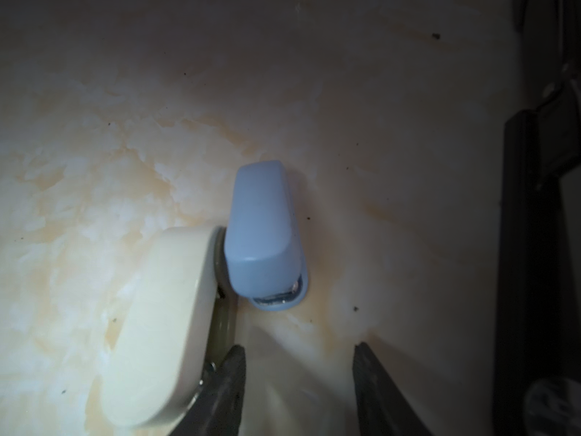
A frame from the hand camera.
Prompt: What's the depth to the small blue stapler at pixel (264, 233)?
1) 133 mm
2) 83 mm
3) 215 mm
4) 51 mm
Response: 2

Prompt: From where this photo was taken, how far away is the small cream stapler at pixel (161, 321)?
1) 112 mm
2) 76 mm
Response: 2

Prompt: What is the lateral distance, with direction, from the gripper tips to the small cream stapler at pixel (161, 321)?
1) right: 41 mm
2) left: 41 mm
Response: 2

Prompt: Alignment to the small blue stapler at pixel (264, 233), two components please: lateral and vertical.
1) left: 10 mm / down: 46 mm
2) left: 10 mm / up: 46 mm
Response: 2

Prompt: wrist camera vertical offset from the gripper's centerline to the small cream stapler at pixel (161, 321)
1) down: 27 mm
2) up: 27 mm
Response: 2

